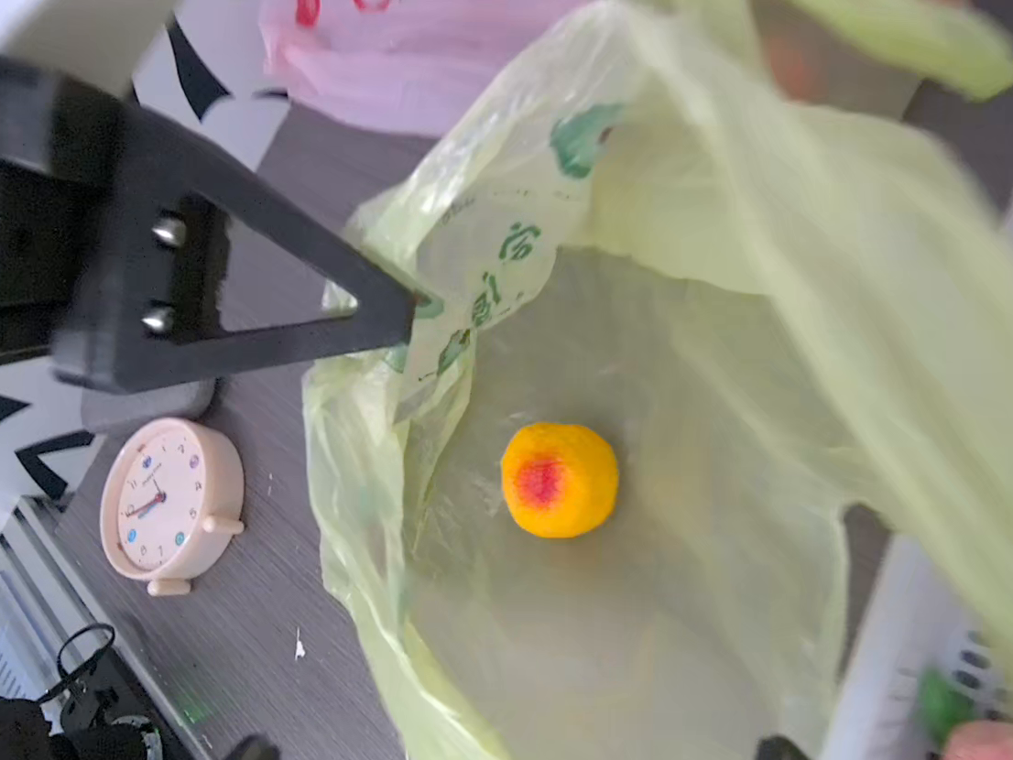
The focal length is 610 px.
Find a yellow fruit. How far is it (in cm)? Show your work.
Location: (561, 469)
Edges: (502, 480), (617, 480)
Apparent size = 617 - 502 = 115 px
Actual size ≈ 6.8 cm
Depth = focal length × actual size / apparent size = 610 × 6.8 / 115 = 36.1 cm
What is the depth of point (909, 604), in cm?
22.5
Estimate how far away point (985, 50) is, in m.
0.200
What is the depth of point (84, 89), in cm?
13.3
